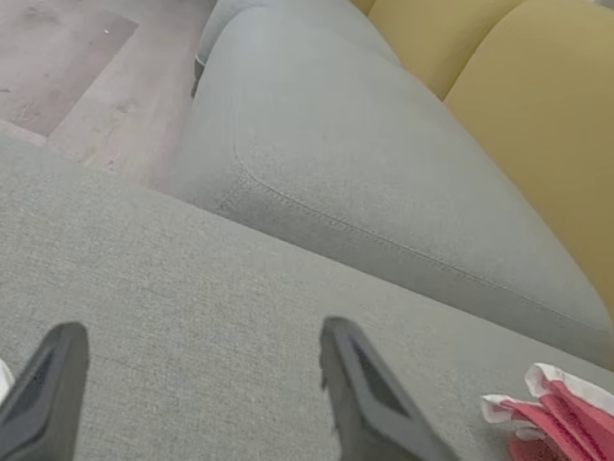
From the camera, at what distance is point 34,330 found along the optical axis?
25.1 cm

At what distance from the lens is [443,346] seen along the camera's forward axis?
0.429 m

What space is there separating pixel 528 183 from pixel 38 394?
4.045 ft

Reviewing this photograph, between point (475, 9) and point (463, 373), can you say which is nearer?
point (463, 373)

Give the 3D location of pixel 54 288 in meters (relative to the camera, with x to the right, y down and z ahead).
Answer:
(-0.124, 0.028, 0.281)

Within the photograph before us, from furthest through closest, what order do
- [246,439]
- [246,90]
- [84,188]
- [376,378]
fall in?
[246,90] → [84,188] → [246,439] → [376,378]

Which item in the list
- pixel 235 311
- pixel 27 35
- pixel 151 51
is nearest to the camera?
pixel 235 311

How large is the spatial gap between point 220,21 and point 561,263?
1264 millimetres

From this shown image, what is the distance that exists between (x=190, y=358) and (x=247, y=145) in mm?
464

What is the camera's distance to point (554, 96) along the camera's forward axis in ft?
4.239

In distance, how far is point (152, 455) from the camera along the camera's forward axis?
22.8 centimetres

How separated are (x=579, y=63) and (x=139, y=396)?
1.236m

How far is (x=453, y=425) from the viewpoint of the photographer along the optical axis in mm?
343

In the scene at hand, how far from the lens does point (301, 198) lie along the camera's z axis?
2.208 feet

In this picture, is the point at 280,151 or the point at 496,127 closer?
the point at 280,151

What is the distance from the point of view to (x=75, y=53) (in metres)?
1.731

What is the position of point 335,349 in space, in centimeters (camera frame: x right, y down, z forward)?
(0.4, 1.9, 9.6)

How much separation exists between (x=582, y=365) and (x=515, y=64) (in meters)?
1.085

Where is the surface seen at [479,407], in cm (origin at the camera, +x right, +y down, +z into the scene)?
(10.1, 10.6, 37.0)

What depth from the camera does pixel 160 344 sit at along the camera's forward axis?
28.3 centimetres

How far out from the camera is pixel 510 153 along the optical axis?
52.42 inches

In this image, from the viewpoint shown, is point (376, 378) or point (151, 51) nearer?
point (376, 378)

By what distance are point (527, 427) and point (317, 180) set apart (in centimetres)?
40.6
